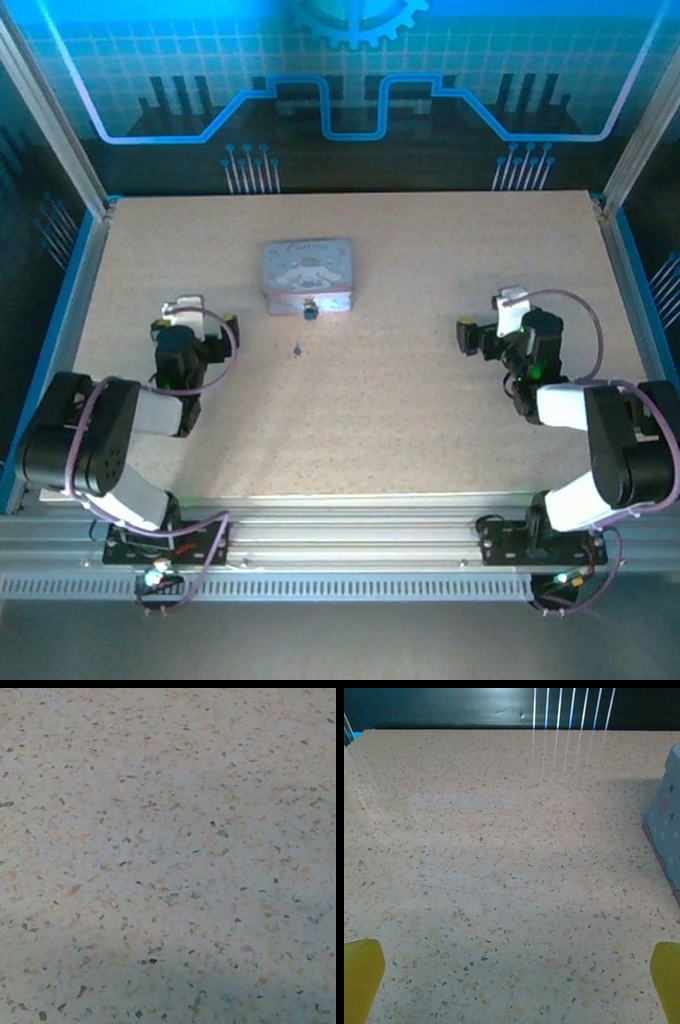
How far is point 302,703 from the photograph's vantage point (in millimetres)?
285

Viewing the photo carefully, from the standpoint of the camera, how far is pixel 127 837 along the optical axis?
219mm

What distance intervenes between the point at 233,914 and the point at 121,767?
9.6 cm

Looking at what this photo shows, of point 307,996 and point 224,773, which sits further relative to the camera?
point 224,773

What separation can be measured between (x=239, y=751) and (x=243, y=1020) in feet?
0.459

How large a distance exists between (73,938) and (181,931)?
0.042 meters

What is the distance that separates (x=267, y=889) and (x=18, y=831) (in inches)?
4.38

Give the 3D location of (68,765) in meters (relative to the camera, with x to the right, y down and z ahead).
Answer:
(-0.050, -0.046, 0.245)

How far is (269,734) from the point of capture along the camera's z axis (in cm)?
26.7

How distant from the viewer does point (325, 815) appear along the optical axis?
0.233 metres

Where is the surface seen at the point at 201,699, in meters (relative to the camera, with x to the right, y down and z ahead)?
(0.020, -0.091, 0.283)

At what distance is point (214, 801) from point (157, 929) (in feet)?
0.240

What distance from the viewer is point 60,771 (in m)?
0.242

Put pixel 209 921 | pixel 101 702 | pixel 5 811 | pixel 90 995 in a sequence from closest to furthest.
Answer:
pixel 90 995 → pixel 209 921 → pixel 5 811 → pixel 101 702

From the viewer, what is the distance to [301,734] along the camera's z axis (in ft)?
0.881

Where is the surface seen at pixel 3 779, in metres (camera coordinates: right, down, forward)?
(-0.081, -0.038, 0.237)

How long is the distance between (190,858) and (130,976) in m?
0.059

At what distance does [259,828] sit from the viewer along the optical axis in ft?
0.743

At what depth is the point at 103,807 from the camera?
0.752 ft

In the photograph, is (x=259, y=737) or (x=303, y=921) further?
(x=259, y=737)

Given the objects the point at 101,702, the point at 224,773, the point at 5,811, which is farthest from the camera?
the point at 101,702

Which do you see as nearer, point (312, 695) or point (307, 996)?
point (307, 996)

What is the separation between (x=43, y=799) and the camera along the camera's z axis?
0.756ft
